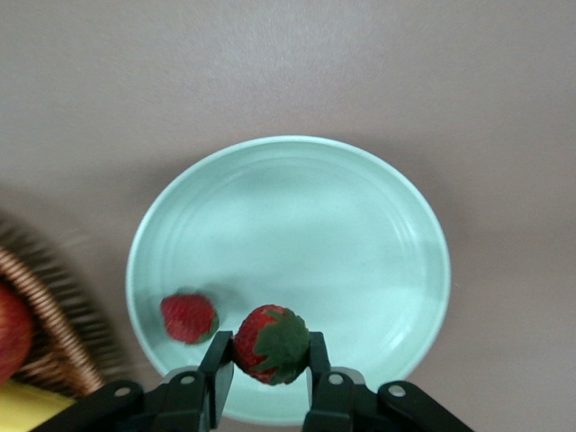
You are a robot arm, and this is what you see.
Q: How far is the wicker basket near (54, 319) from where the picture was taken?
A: 20.0 centimetres
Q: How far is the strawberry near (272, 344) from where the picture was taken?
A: 14.0 centimetres
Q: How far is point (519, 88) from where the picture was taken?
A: 21.0 centimetres
